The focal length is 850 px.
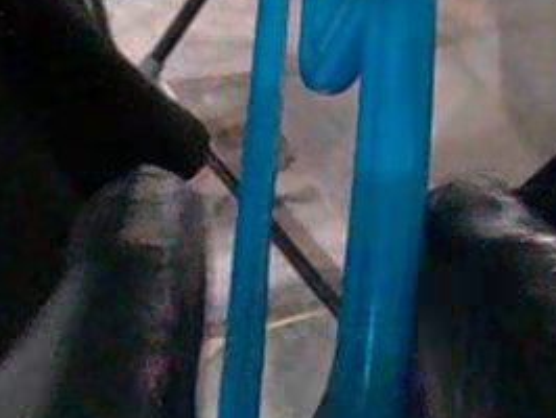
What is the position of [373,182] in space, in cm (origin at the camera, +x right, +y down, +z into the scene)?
(1.0, -0.3, 8.7)

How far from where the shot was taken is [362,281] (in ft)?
0.266

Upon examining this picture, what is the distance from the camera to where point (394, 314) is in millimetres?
79

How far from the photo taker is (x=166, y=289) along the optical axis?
74 millimetres

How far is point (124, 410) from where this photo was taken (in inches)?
2.43

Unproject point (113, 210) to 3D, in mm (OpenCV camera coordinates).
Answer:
(-16, 0, 82)

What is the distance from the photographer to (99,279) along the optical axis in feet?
0.237

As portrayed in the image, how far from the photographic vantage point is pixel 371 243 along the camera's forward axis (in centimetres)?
8.3

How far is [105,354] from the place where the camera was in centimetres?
6.5

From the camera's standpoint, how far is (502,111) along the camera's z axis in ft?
3.508

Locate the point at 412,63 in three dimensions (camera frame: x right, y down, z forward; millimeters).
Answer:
(14, -15, 86)

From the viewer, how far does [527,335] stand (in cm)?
7.0
